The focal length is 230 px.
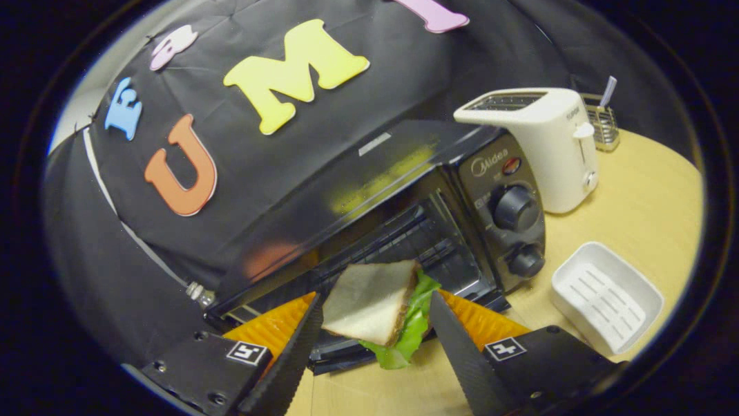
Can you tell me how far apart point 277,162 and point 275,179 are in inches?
2.04

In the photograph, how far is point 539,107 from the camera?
0.17m

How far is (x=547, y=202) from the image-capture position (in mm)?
237

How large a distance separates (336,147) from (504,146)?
47.2 cm

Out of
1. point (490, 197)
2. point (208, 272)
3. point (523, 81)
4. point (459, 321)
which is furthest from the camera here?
point (208, 272)

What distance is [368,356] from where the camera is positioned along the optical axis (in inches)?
8.71

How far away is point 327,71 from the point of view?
1.533ft

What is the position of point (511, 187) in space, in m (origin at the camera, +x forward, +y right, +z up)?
(0.136, 0.103, 0.017)

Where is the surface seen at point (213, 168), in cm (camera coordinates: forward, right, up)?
(53.3, -46.5, 13.6)

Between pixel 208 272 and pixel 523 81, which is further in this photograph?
pixel 208 272

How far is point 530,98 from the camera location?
8.49 inches

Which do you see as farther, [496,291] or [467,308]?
[496,291]

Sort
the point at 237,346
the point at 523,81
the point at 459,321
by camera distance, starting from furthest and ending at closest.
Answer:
the point at 523,81, the point at 459,321, the point at 237,346

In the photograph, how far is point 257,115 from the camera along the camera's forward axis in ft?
1.62

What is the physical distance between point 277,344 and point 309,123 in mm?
552

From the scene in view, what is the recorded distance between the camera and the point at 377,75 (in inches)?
18.57

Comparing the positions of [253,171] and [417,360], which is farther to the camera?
[253,171]

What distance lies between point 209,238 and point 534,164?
2.873 feet

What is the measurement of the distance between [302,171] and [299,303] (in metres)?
0.48

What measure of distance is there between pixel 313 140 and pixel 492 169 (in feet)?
1.61

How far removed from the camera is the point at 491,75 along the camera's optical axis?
0.46 m

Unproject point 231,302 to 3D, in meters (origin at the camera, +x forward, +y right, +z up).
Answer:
(0.164, -0.133, -0.103)

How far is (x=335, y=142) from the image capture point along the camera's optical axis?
21.10 inches
